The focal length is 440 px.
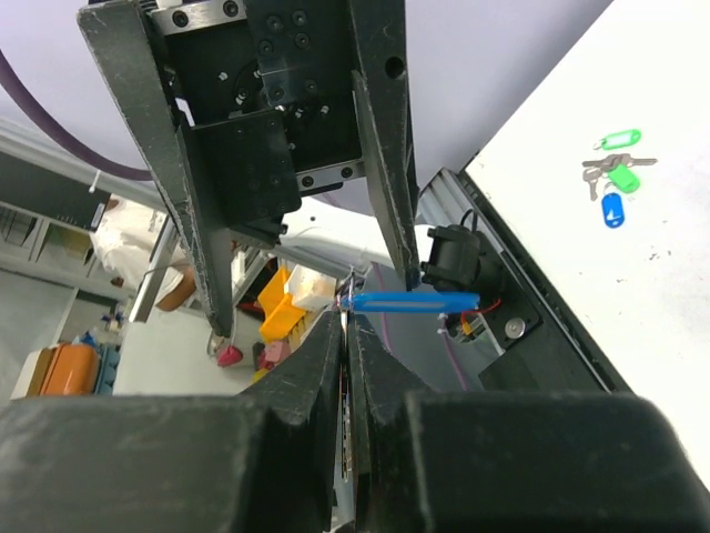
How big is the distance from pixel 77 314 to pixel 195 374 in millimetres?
925

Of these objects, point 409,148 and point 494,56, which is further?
point 494,56

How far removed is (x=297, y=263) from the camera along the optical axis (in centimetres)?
89.5

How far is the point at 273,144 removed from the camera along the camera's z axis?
19.5cm

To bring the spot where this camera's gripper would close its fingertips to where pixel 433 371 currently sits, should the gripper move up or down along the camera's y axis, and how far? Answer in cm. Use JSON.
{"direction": "down", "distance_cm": 15.2}

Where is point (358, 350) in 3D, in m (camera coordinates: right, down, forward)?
(0.002, 0.021, 0.106)

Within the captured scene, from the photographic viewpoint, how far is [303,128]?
0.204 metres

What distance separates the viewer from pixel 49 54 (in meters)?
0.593

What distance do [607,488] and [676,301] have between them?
53.2 centimetres

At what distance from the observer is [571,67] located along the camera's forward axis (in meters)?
0.675

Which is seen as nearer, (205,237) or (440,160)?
(205,237)

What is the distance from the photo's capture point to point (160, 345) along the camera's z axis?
269.1 centimetres

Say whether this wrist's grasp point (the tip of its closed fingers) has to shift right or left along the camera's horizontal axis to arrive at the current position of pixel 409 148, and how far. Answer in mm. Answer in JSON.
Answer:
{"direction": "right", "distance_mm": 24}

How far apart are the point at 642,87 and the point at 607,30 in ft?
0.459

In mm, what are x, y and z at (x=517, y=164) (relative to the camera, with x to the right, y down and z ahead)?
(265, -161, 701)

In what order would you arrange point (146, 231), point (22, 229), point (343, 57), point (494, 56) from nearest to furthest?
point (343, 57) → point (494, 56) → point (146, 231) → point (22, 229)

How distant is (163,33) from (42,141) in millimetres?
637

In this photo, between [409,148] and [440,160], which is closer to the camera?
[409,148]

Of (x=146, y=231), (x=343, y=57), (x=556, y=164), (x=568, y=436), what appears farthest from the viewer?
(x=146, y=231)

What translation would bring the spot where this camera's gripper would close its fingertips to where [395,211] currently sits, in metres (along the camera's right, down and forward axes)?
(0.018, -0.038, 0.005)

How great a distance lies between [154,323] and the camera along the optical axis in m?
2.784

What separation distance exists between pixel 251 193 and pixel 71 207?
804 mm

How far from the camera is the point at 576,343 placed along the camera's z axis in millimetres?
528

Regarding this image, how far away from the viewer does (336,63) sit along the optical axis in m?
0.182

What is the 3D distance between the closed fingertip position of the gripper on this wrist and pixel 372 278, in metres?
0.782

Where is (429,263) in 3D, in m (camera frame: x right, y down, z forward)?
(0.100, -0.002, 0.565)

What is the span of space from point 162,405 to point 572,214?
643 mm
